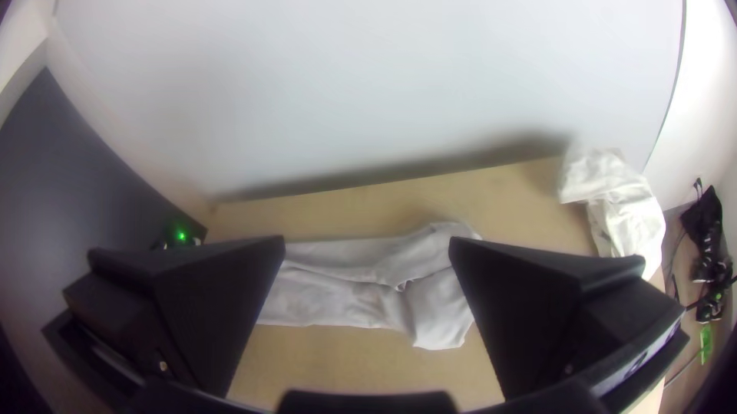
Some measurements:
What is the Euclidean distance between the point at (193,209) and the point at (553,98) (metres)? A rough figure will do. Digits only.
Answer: 1.78
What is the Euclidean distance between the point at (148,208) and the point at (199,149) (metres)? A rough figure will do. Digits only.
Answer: 0.94
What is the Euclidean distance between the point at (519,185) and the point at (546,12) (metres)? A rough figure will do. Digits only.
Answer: 0.34
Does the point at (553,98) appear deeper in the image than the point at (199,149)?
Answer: nope
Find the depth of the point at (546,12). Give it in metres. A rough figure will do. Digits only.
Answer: 0.33
